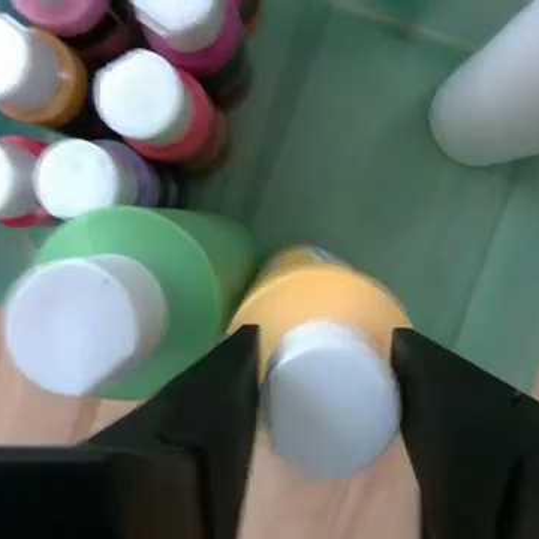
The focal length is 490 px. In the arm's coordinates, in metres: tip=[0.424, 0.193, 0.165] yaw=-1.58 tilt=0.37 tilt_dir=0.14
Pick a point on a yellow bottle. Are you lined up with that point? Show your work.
Yellow bottle: at (328, 315)
Spot straight below the gripper: (328, 358)
Error right in the picture ≈ 0.000 m
Error up in the picture ≈ 0.009 m
Picture right, in the arm's axes = (cos(yaw), sin(yaw)) = (cos(-1.58), sin(-1.58)) = (-0.009, -1.000)
Picture up, in the arm's axes = (-sin(yaw), cos(yaw)) = (1.000, -0.009)
Move = error right · picture right + error up · picture up = 0.000 · (-0.009, -1.000) + 0.009 · (1.000, -0.009) = (0.009, 0.000) m
Target = tip + move = (0.424, 0.193) + (0.009, 0.000) = (0.433, 0.193) m
Length of the move = √(0.009² + 0.000²) = 0.009 m
Lined up (within 0.02 m)? 0.009 < 0.02, so yes
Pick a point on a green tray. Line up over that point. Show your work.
Green tray: at (337, 180)
Spot straight below the gripper: (328, 358)
Error right in the picture ≈ 0.008 m
Error up in the picture ≈ 0.070 m
Picture right, in the arm's axes = (cos(yaw), sin(yaw)) = (cos(-1.58), sin(-1.58)) = (-0.009, -1.000)
Picture up, in the arm's axes = (-sin(yaw), cos(yaw)) = (1.000, -0.009)
Move = error right · picture right + error up · picture up = 0.008 · (-0.009, -1.000) + 0.070 · (1.000, -0.009) = (0.070, -0.009) m
Target = tip + move = (0.424, 0.193) + (0.070, -0.009) = (0.494, 0.184) m
Length of the move = √(0.070² + (-0.009)²) = 0.071 m
Lined up before moving (within 0.02 m)? 0.071 ≥ 0.02, so no
